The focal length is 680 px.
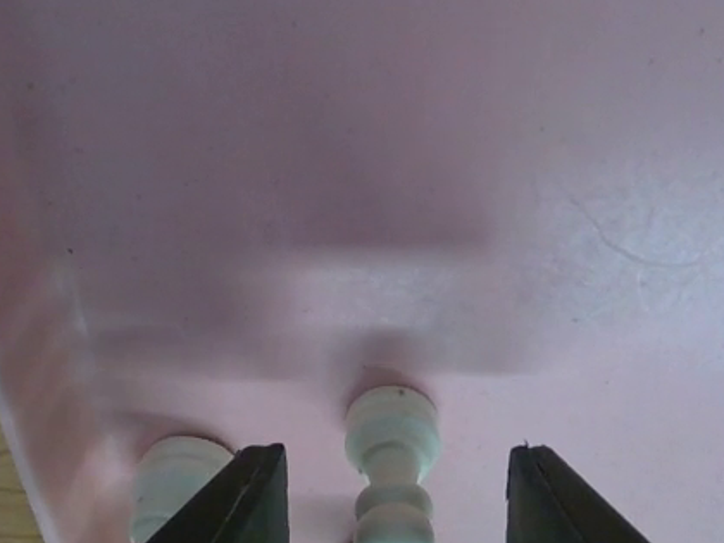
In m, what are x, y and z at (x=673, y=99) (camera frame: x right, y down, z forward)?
(0.041, -0.022, 0.085)

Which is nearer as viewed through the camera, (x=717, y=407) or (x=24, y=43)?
(x=24, y=43)

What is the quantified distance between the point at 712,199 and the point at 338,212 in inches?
2.08

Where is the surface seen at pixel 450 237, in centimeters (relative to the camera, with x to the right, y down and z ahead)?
(1.3, -0.5, 9.7)

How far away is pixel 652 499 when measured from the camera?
0.124m

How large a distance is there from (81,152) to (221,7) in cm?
2.8

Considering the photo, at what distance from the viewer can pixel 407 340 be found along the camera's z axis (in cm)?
10.7

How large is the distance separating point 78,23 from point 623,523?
0.084 metres

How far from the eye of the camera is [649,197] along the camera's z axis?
9.2 cm

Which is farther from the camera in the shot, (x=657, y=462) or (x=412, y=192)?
(x=657, y=462)

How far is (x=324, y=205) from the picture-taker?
95mm

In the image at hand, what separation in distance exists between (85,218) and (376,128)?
43mm

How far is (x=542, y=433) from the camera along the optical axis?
0.116 m

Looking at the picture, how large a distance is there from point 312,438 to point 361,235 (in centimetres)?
4.1

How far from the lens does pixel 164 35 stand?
0.272ft

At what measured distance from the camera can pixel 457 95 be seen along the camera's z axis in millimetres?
86

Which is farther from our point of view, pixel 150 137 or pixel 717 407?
pixel 717 407

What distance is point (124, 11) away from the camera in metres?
0.082

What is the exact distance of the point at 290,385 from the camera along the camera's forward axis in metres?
0.112

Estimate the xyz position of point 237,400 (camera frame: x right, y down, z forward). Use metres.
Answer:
(-0.021, 0.021, 0.114)

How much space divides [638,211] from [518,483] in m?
0.041
